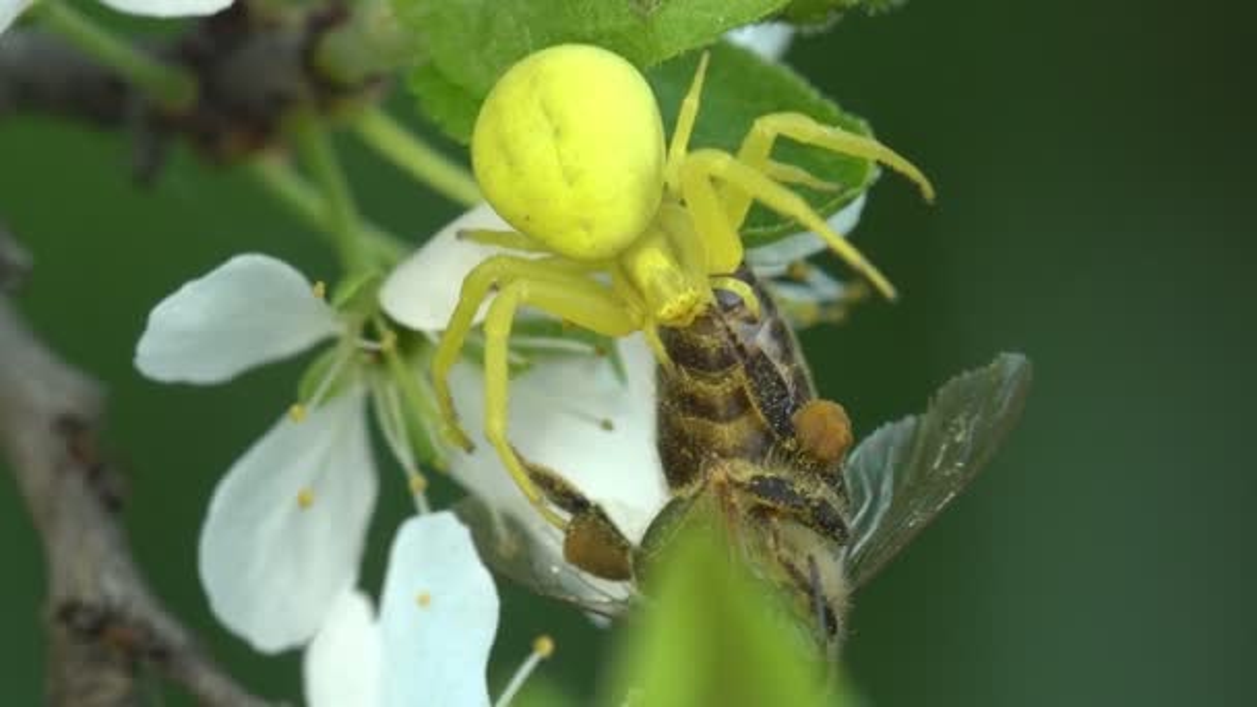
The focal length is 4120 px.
- the honey bee @ [770, 472] z-depth: 13.3 cm
- the surface at [710, 317] distance from the honey bee @ [770, 472]: 0.7 cm
- the yellow crab spider @ [619, 216] depth from viewpoint: 13.3 cm
- the surface at [710, 317] observed depth: 13.8 cm
- depth at the surface at [877, 526]: 13.3 cm
- estimated depth of the surface at [567, 431]: 15.2 cm
- the surface at [718, 106] z distance from camera: 14.2 cm
